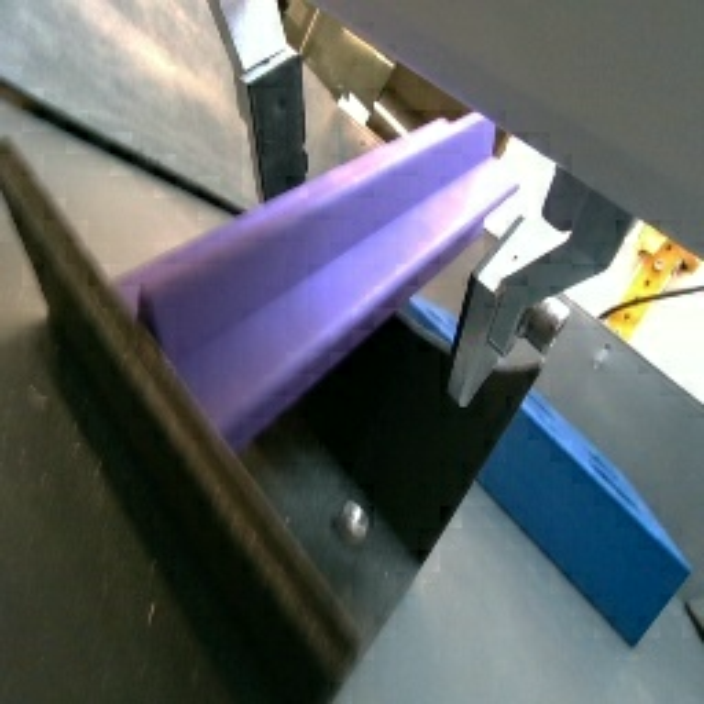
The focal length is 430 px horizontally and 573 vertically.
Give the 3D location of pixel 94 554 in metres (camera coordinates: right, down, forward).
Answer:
(-0.051, 0.031, 0.087)

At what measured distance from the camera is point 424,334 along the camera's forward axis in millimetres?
156

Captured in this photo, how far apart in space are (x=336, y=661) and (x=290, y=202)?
8.9 centimetres

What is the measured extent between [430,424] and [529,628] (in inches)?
3.81

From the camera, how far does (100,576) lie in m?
0.085

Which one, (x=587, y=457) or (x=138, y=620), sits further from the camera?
(x=587, y=457)

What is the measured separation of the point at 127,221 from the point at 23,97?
0.091 meters

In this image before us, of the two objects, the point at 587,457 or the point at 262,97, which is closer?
the point at 262,97

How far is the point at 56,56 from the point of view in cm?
26.3

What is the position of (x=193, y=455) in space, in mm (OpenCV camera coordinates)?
(-25, 13, 72)

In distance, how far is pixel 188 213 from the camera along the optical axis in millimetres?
315

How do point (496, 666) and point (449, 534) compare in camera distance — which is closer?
point (496, 666)

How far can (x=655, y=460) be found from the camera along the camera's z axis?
0.479m

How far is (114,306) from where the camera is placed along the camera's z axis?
0.276 ft

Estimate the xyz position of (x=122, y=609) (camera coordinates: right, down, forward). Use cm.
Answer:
(-4.3, 3.8, 8.3)

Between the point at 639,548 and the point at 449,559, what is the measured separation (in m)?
0.150

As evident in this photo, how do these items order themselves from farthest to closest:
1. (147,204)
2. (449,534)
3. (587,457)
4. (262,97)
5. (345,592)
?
1. (587,457)
2. (147,204)
3. (449,534)
4. (262,97)
5. (345,592)

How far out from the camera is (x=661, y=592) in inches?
9.92

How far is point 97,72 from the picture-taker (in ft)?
0.942

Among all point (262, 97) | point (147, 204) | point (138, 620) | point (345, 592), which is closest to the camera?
point (138, 620)

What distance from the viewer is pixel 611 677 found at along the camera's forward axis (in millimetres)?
208

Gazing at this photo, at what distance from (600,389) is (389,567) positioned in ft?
1.542

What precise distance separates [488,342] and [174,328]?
3.19 inches
